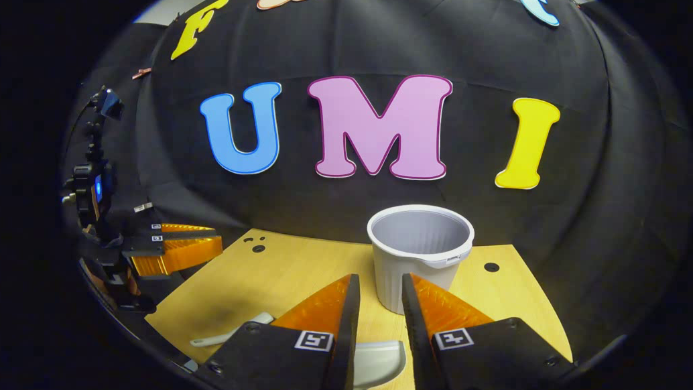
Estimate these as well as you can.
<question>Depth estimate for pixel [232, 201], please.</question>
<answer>Pixel [232, 201] sits about 763 mm away.</answer>
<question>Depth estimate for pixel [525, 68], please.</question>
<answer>Pixel [525, 68] sits about 295 mm away.</answer>
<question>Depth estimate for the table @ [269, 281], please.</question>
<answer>The table @ [269, 281] sits about 573 mm away.</answer>
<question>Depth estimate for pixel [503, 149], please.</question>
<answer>Pixel [503, 149] sits about 435 mm away.</answer>
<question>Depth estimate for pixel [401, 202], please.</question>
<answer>Pixel [401, 202] sits about 601 mm away.</answer>
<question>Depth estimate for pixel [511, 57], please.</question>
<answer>Pixel [511, 57] sits about 297 mm away.</answer>
